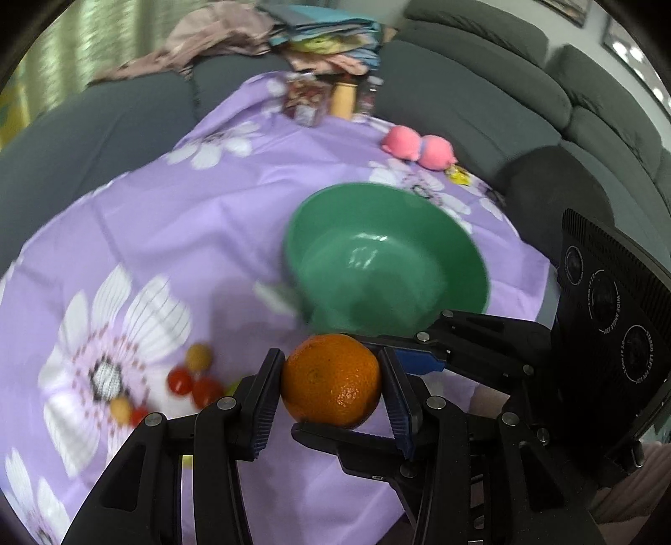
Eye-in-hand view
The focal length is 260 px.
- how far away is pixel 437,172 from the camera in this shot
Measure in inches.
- 22.3 in.
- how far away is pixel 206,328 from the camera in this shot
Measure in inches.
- 8.7 in.
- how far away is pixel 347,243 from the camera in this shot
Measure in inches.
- 12.3 in.
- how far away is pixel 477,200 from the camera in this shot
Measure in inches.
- 21.3 in.
